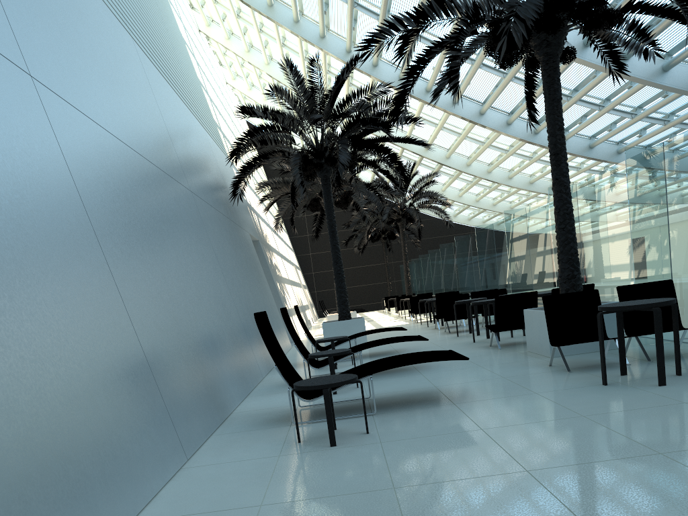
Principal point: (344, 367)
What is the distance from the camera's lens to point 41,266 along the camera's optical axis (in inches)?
143

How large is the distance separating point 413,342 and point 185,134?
20.3ft

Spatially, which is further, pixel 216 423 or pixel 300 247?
pixel 300 247

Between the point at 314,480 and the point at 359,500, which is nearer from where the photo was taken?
the point at 359,500

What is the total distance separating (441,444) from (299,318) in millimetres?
6938

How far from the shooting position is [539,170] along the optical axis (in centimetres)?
2465

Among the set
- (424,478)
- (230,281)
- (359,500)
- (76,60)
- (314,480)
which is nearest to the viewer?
(359,500)

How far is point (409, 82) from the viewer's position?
896cm

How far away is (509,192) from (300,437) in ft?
86.8

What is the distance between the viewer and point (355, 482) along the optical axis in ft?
12.5

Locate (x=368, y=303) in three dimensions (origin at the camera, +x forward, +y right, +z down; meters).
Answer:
(38.64, 1.62, -4.20)

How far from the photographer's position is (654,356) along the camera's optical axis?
7056 millimetres

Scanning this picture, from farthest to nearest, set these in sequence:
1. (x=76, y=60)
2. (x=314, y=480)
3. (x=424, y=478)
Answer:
(x=76, y=60), (x=314, y=480), (x=424, y=478)

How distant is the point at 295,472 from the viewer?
13.8 feet

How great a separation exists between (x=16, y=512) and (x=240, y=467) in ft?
6.67

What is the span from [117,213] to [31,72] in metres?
1.27

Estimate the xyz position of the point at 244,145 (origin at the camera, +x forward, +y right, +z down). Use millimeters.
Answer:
(12347, -2103, -4670)

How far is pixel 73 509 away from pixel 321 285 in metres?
36.0

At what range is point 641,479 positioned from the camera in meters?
3.20

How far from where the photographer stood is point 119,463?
3.71m

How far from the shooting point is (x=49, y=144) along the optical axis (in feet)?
14.6

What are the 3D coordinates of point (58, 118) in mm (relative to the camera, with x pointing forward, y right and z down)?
(4815, -2350, -2042)

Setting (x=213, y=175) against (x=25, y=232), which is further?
(x=213, y=175)
